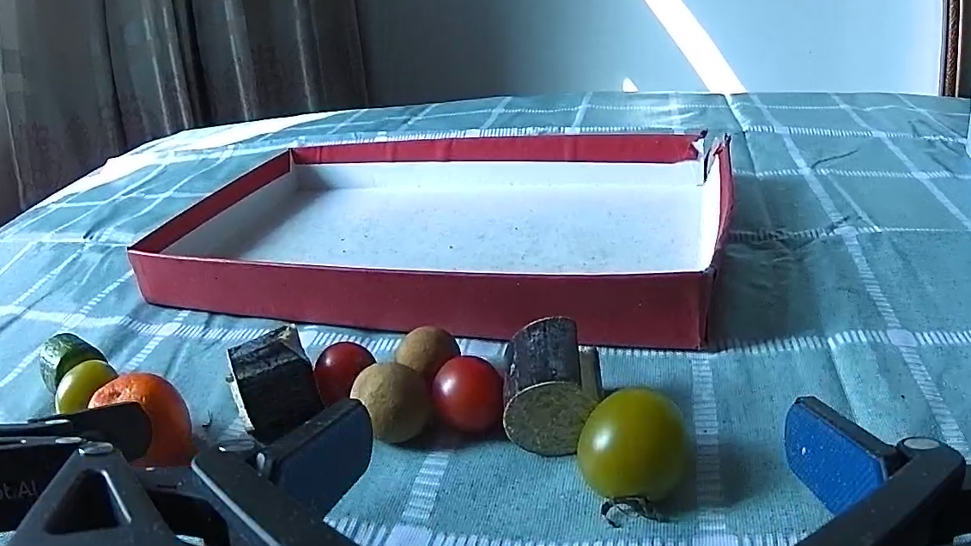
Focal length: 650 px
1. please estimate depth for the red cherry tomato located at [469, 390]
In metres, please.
approximately 0.21m
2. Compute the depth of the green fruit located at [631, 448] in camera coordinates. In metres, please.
approximately 0.18m
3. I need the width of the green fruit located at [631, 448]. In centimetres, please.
approximately 3cm
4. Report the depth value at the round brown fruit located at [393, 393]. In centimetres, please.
approximately 21cm
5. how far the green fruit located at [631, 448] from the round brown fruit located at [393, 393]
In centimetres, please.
approximately 8cm
